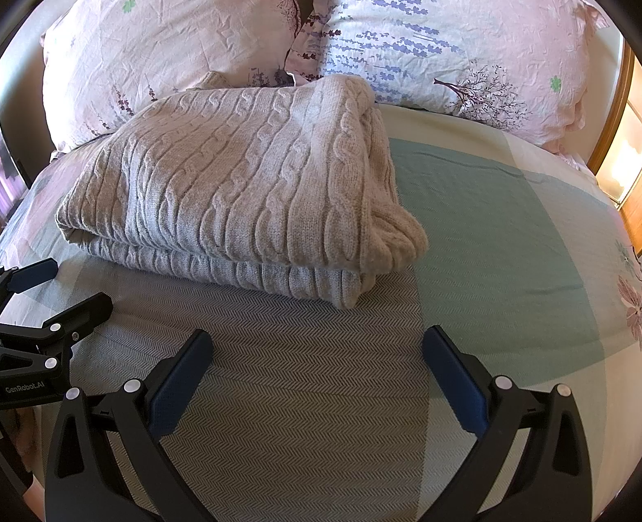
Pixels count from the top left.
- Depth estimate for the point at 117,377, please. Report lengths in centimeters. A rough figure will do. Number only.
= 10
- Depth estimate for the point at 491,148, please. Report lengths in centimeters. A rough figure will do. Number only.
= 24
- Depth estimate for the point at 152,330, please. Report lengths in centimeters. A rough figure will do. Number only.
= 12
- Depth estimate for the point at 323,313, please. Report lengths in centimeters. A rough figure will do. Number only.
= 13
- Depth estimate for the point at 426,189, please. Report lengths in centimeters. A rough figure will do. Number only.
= 19
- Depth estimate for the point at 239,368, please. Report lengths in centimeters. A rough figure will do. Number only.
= 11
